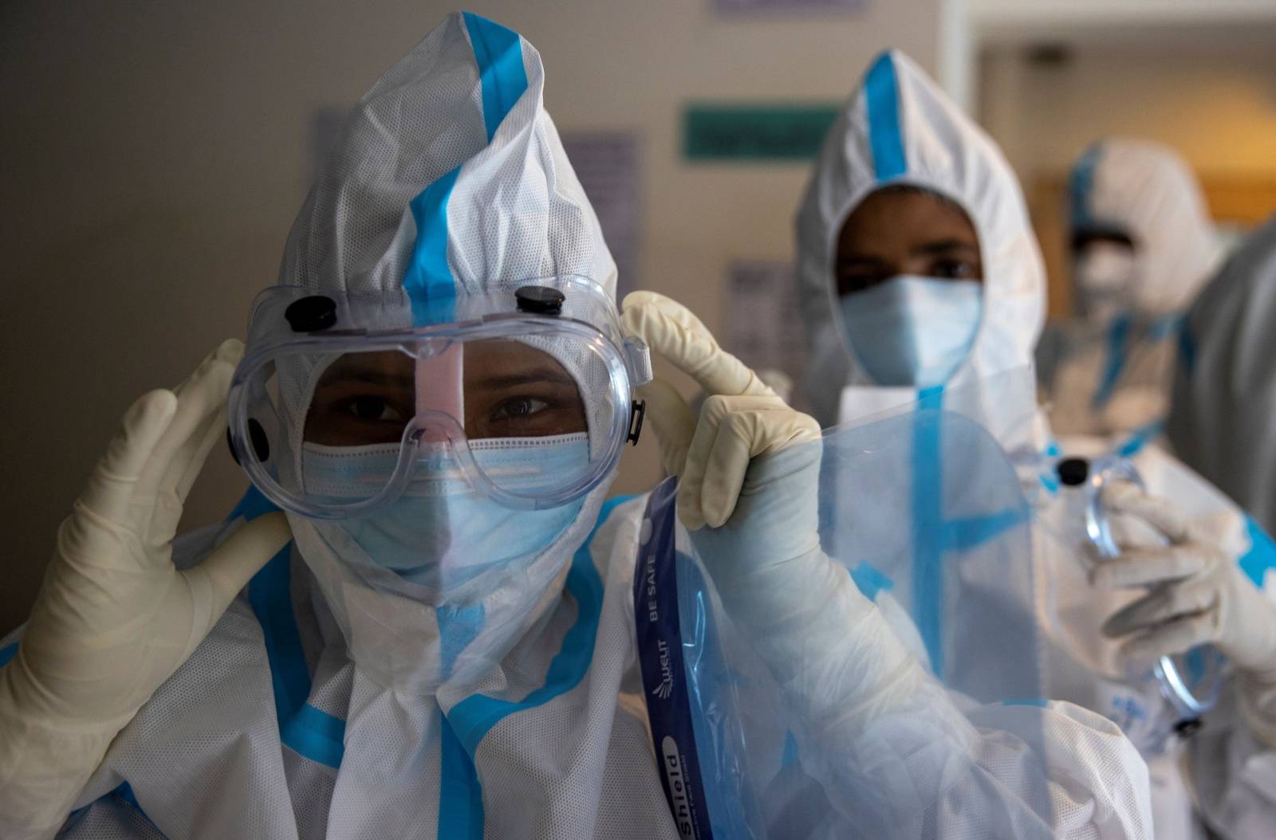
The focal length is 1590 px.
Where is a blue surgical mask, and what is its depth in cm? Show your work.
Position in the image: (452, 508)
Edge pixels: (309, 482), (582, 502)
Size in the image = √((582 - 309)² + (502 - 482)²) = 274 px
Real size ≈ 12.9 cm
Depth = focal length × real size / size in the image = 1590 × 12.9 / 274 = 74.9 cm
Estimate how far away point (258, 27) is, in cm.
77.6
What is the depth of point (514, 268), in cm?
75.8
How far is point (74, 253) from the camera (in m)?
0.76
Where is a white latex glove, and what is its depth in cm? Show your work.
Position in the image: (767, 529)
Edge pixels: (648, 292), (867, 724)
Size in the image = √((867 - 648)² + (724 - 292)²) = 484 px
Real size ≈ 23.2 cm
Depth = focal length × real size / size in the image = 1590 × 23.2 / 484 = 76.2 cm
